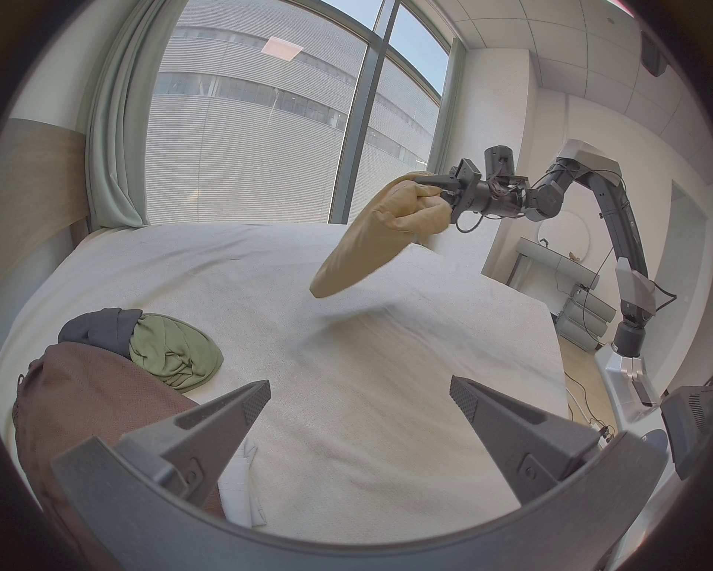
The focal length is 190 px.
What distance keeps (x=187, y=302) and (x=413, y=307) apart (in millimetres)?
499

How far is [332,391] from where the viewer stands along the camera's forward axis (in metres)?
0.23

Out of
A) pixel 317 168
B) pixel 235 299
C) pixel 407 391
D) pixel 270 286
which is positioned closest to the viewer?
pixel 407 391

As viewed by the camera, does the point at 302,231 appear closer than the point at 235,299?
No

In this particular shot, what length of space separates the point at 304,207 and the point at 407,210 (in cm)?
132.2

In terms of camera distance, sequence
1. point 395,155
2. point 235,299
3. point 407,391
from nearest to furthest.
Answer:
point 407,391 < point 235,299 < point 395,155

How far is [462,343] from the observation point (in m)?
0.38

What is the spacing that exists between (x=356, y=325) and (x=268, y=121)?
4.368ft

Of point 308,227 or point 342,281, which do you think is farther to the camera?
point 308,227

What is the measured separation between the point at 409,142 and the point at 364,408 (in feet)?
6.89

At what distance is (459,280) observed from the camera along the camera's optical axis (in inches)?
30.76

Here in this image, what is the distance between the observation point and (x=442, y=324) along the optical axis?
1.414 feet

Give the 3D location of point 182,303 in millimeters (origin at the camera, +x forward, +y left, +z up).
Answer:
(284, 325, -33)

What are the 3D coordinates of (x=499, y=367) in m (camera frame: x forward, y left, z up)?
(0.322, -0.294, -0.167)

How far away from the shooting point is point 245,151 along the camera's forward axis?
0.91 m

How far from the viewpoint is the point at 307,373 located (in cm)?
24.5

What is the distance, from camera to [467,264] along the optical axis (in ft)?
6.09

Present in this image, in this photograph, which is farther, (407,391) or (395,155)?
(395,155)

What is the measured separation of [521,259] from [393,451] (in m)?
2.56

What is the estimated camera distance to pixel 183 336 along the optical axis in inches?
7.76

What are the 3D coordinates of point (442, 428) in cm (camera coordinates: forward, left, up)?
(20.1, -11.2, -18.5)

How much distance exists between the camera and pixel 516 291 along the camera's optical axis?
0.86m

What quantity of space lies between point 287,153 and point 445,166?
1.62 meters
